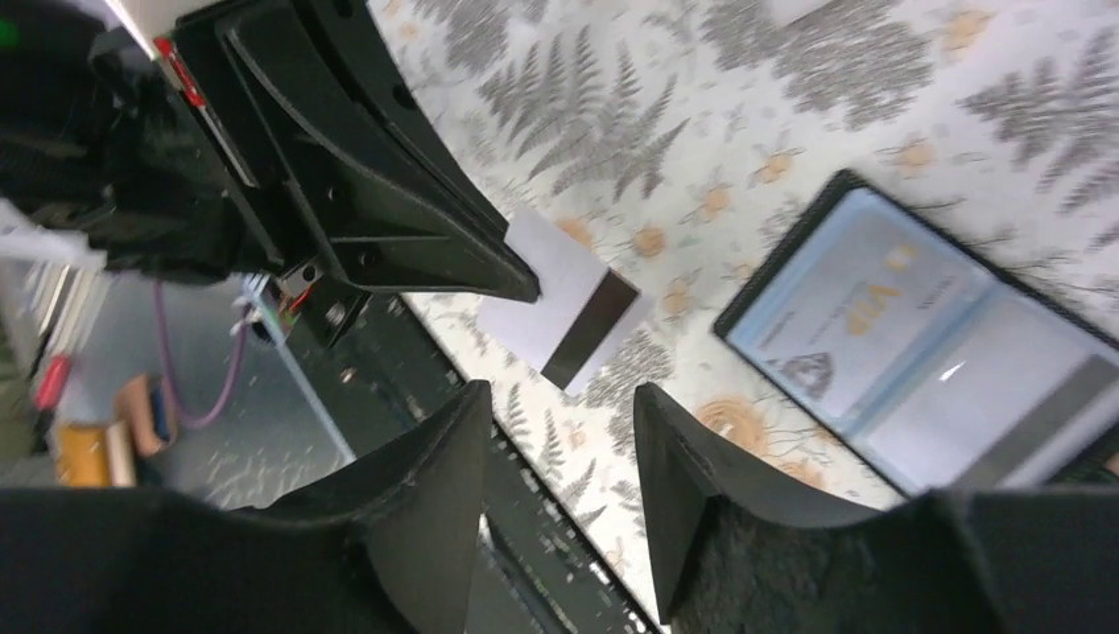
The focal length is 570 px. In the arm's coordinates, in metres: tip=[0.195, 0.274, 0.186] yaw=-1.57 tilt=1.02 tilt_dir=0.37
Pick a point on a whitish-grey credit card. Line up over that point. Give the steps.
Whitish-grey credit card: pixel (875, 284)
Going straight down, the gripper lands at: (740, 369)
Offset right in the picture ≈ 0.065 m
Offset up in the picture ≈ 0.040 m
Picture right, in the arm's axes = (cos(yaw), sin(yaw)) = (cos(-1.57), sin(-1.57)) = (0.001, -1.000)
Picture up, in the arm's axes = (-sin(yaw), cos(yaw)) = (1.000, 0.001)
Move = offset right × picture right + offset up × picture up = 0.065 × (0.001, -1.000) + 0.040 × (1.000, 0.001) = (0.040, -0.065) m
New position = tip + move = (0.195, 0.274) + (0.040, -0.065) = (0.235, 0.209) m
Distance to move = √(0.040² + (-0.065)²) = 0.076 m
Already lined up (within 0.02 m)? 0.076 ≥ 0.02, so no
